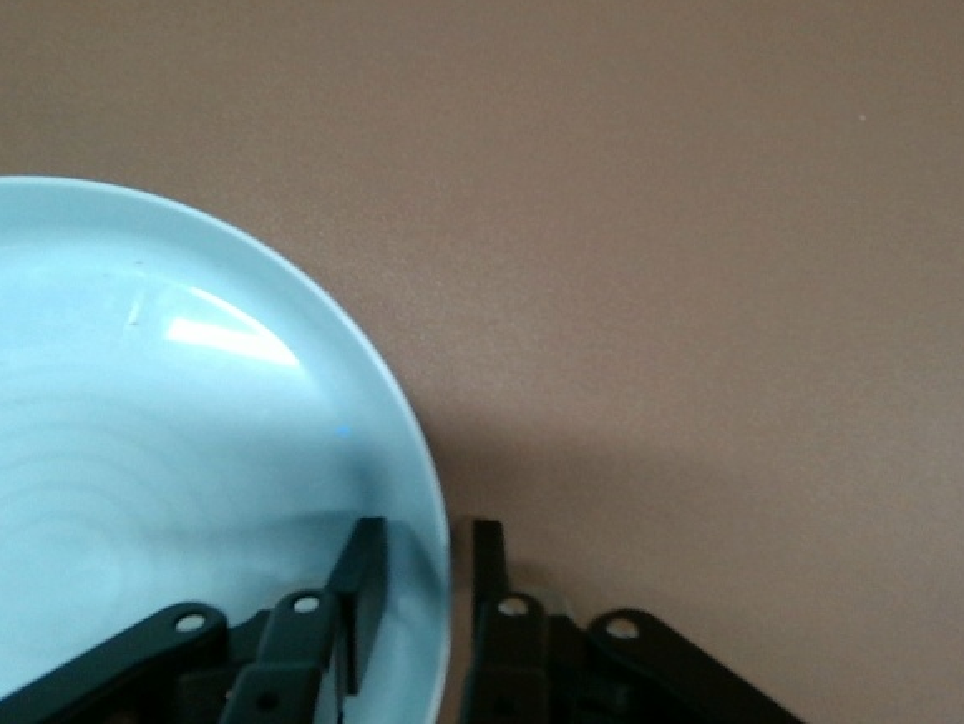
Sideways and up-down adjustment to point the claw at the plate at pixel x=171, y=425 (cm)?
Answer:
6.0 cm to the left, 3.8 cm up.
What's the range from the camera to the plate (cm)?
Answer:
~15.0 cm.
